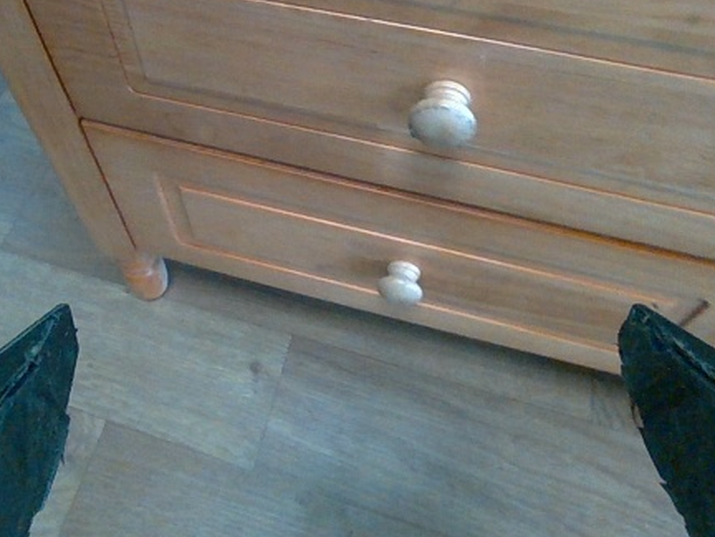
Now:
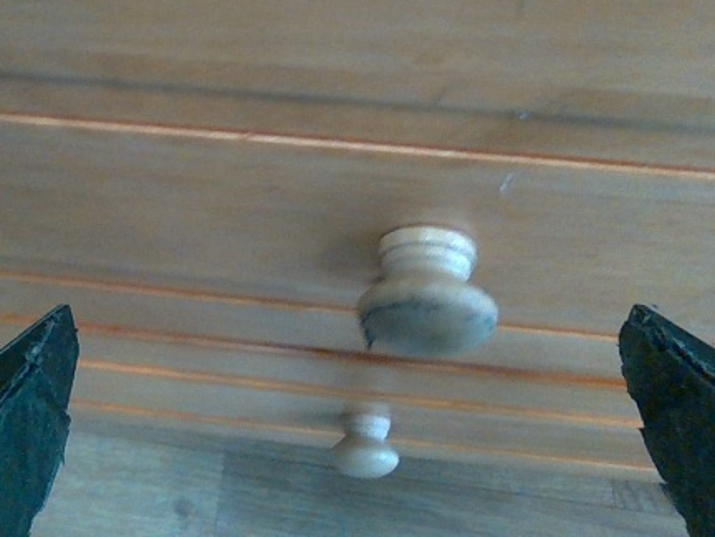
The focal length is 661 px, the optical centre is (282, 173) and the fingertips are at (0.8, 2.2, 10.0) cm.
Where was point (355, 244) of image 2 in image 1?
[413, 91]
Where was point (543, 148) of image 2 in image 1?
[499, 35]
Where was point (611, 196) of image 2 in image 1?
[532, 66]
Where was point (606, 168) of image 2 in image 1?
[528, 48]
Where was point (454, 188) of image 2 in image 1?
[460, 56]
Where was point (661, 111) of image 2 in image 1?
[544, 18]
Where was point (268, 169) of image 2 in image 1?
[375, 39]
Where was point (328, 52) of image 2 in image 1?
out of view
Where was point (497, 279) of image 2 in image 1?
[481, 120]
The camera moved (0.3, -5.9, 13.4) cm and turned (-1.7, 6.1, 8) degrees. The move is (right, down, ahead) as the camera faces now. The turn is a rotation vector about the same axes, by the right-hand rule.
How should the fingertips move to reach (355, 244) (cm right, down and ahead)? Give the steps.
In image 1: (413, 91)
Lens distortion: small
Without the rotation = (413, 91) rotated by (1.7, -6.1, -8) degrees = (328, 60)
Shift in y = 60 − 244 = -184 px
Pixels from centre = 60 − 173 = -113 px
Depth = (focal length × move down − pixels from centre × move ahead) ÷ shift = (661 × (-5.9) − (-113) × 13.4) ÷ (-184) = (-3899.9 − (-1514.2)) ÷ (-184) = -2385.7 ÷ (-184) = 13.0 cm
Right of the camera = (x − centre x) × depth ÷ focal length = (355 − 282) × 13.0 ÷ 661 = 1.4 cm
Down from the camera = (y − centre y) × depth ÷ focal length = (244 − 173) × 13.0 ÷ 661 = 1.4 cm
Offset = (right, down, depth) − fingertips = (1.4, 1.4, 13.0) − (0.8, 2.2, 10.0) = (0.6, -0.8, 3.0) cm
Would closing now pinch that exact spot? no
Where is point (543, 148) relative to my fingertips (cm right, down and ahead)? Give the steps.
In image 1: (499, 35)
Lens distortion: small
Without the rotation = (499, 35) rotated by (1.7, -6.1, -8) degrees = (403, -5)
Shift in y = -5 − 148 = -153 px
Pixels from centre = -5 − 173 = -178 px
Depth = (focal length × move down − pixels from centre × move ahead) ÷ shift = (661 × (-5.9) − (-178) × 13.4) ÷ (-153) = (-3899.9 − (-2385.2)) ÷ (-153) = -1514.7 ÷ (-153) = 9.9 cm
Right of the camera = (x − centre x) × depth ÷ focal length = (543 − 282) × 9.9 ÷ 661 = 3.9 cm
Down from the camera = (y − centre y) × depth ÷ focal length = (148 − 173) × 9.9 ÷ 661 = -0.4 cm
Offset = (right, down, depth) − fingertips = (3.9, -0.4, 9.9) − (0.8, 2.2, 10.0) = (3.1, -2.6, -0.1) cm
Would closing now pinch that exact spot? no
